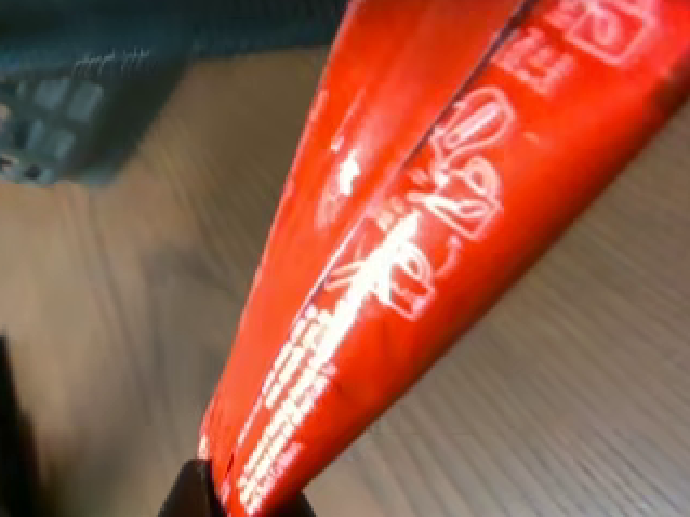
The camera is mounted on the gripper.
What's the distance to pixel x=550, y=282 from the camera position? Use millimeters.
231 millimeters
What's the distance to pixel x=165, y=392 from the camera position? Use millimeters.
351 millimeters
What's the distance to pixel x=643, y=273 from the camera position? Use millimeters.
214 millimeters
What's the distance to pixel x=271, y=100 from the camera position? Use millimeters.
365 millimeters
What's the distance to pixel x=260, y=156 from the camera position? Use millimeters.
358 millimeters
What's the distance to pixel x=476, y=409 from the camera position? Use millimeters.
234 millimeters
